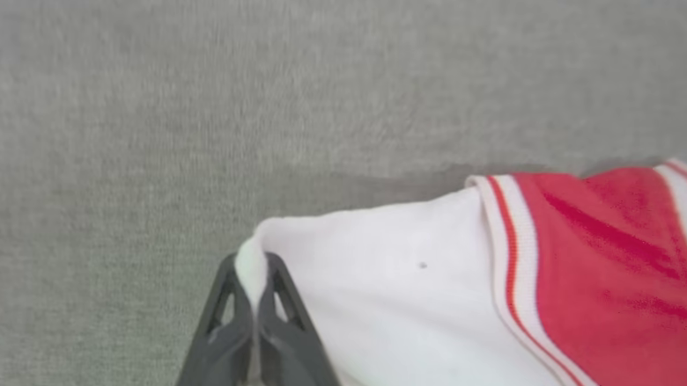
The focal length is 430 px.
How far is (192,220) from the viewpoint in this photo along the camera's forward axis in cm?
17.4

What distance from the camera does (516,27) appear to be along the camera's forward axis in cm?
23.1

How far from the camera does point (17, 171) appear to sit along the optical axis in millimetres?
159

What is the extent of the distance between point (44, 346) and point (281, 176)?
120 mm

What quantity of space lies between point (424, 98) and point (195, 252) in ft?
0.409

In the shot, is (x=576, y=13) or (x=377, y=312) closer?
(x=377, y=312)

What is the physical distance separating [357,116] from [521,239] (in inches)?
3.28

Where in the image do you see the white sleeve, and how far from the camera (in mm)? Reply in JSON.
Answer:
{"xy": [399, 317], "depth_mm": 158}

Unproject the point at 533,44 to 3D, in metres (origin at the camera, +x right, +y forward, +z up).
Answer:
(0.090, 0.232, 0.072)

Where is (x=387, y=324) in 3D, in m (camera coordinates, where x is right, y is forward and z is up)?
(0.015, 0.156, -0.046)

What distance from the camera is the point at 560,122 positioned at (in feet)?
0.747

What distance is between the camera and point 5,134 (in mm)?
160

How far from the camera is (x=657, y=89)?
0.813 feet

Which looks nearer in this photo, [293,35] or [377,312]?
[377,312]

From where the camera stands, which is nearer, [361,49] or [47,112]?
[47,112]

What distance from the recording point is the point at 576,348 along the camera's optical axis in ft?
0.609

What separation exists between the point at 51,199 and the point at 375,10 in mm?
169

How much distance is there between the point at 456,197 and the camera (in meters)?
0.186
